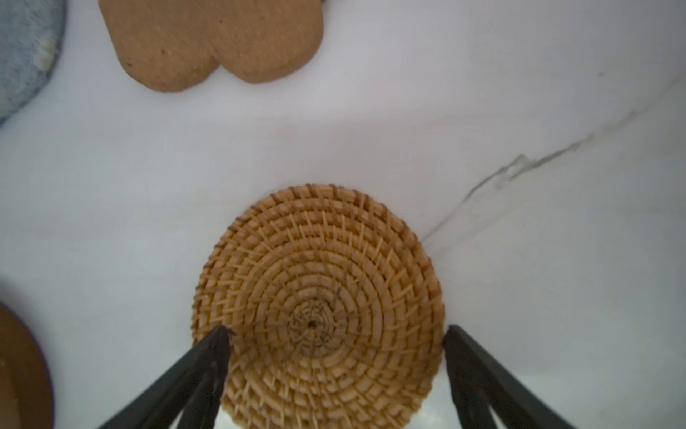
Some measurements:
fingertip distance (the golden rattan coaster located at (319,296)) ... 2 centimetres
